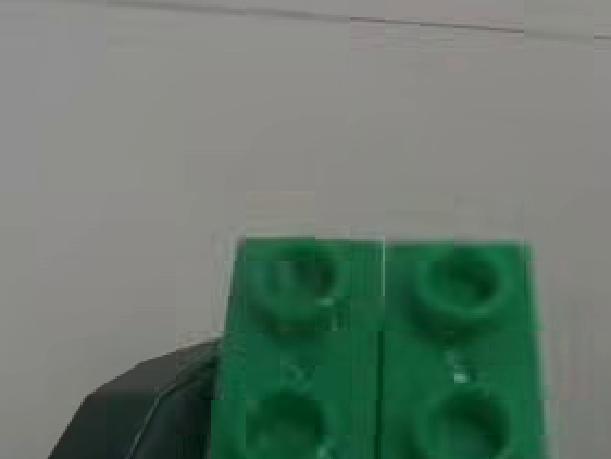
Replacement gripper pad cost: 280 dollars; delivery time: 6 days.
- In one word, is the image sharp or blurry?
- Blurry
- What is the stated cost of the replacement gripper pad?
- 280 dollars
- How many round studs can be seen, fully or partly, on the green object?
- Four studs
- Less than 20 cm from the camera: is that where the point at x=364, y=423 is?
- yes
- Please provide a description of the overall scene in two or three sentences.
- A green, studded plastic object resembling toy building bricks occupies the lower part of the view, with a vertical line running down its middle. A dark, angular part is visible at the lower left, and the background is a plain grey surface with a thin line near the top.
